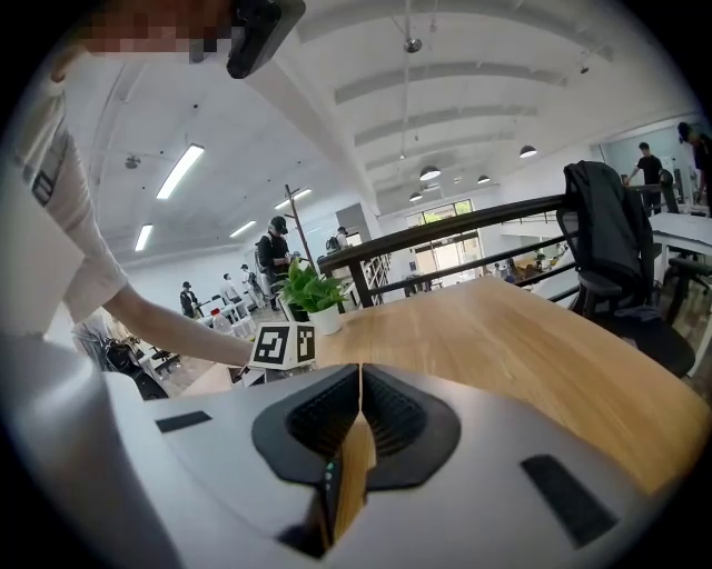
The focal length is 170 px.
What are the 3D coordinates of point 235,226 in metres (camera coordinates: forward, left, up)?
(5.580, 4.865, 2.229)

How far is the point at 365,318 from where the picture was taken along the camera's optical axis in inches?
24.68

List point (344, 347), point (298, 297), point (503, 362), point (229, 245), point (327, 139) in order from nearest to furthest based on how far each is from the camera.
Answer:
point (503, 362), point (344, 347), point (298, 297), point (327, 139), point (229, 245)

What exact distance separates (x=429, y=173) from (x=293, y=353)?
469.7 cm

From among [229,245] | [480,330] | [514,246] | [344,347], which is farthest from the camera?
[514,246]

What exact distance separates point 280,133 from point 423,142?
4194mm

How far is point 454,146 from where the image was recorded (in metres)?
4.245

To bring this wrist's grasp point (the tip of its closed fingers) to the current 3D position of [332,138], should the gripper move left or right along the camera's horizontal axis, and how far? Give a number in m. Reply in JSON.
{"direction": "left", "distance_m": 0.272}

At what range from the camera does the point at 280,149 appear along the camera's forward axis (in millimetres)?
3040

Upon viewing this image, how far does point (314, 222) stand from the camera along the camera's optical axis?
5.698m

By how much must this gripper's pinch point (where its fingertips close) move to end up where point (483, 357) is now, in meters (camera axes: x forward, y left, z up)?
(0.156, -0.244, -0.090)

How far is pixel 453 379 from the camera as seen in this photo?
24.7 cm

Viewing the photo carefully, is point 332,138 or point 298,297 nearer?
point 298,297

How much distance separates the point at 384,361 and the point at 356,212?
5.655m

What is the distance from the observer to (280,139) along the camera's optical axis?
2.722 meters

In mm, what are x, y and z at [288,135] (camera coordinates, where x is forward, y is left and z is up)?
(2677, 1457, 3070)

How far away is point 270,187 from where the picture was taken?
4531 mm

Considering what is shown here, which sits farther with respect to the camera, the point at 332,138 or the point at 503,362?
the point at 332,138

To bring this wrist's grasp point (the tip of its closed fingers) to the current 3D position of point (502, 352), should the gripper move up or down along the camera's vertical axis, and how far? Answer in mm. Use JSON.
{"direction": "down", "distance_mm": 81}

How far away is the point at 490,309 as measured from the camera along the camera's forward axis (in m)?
0.397

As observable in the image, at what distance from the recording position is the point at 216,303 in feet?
10.993

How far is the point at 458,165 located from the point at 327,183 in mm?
5282

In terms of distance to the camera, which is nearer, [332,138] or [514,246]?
[332,138]

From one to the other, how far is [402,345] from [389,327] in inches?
4.21

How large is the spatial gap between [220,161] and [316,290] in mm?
4243

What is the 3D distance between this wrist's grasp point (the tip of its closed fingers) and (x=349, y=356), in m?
0.341

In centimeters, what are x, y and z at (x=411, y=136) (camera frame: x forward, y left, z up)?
(374.5, -146.6, 413.6)
